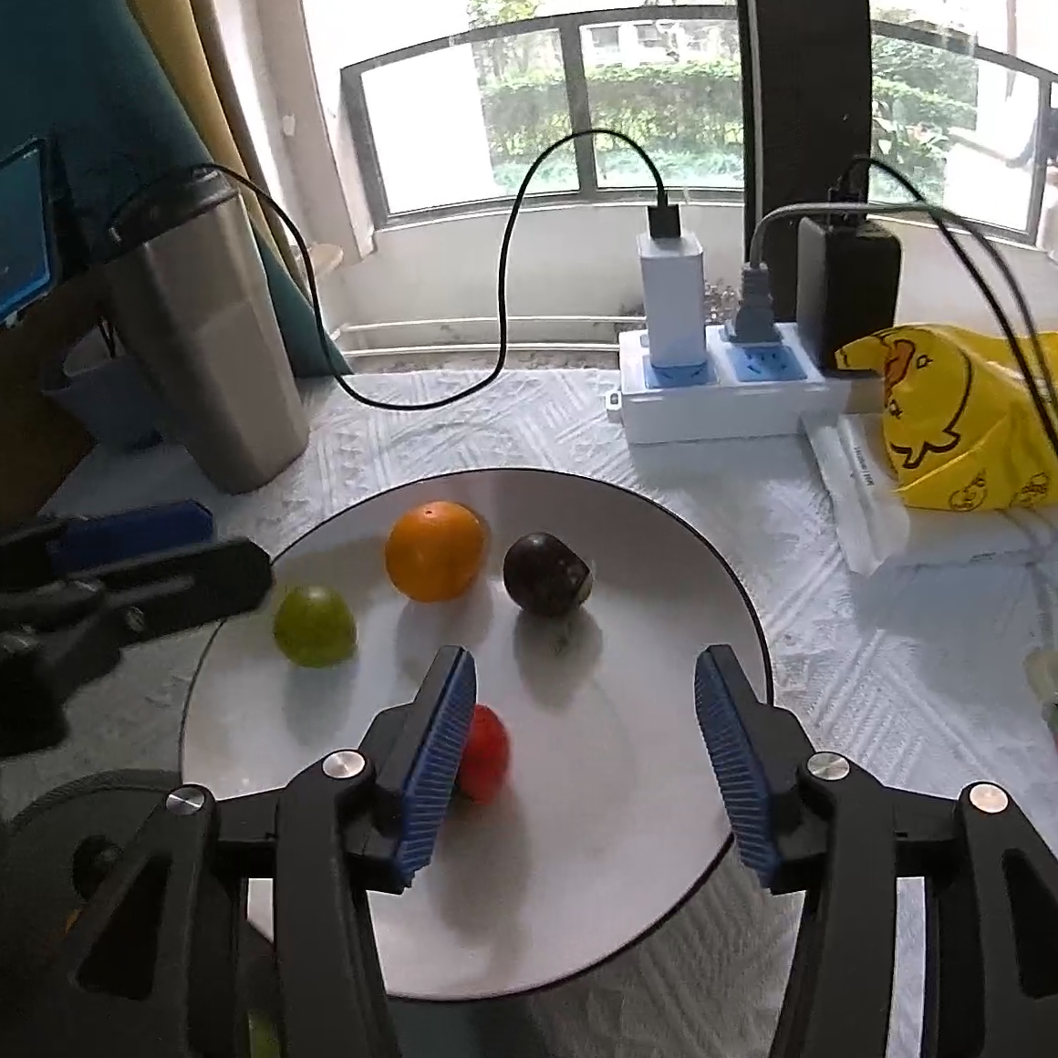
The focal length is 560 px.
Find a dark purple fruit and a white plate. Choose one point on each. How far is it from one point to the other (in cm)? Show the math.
Dark purple fruit: at (544, 574), depth ~ 17.3 cm
White plate: at (638, 827), depth ~ 12.7 cm
Offset in the image plane ~ 6.7 cm
Depth offset = 17.3 - 12.7 = 4.6 cm
Distance = sqrt(offset in the image plane**2 + depth offset**2) = sqrt(6.7**2 + 4.6**2) = 8.1 cm
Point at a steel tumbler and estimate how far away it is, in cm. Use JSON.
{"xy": [214, 344], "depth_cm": 21.7}
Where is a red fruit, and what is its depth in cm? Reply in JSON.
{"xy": [488, 754], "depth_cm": 13.7}
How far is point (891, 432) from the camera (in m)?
0.187
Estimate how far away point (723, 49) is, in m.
1.182
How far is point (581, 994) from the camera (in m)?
0.102
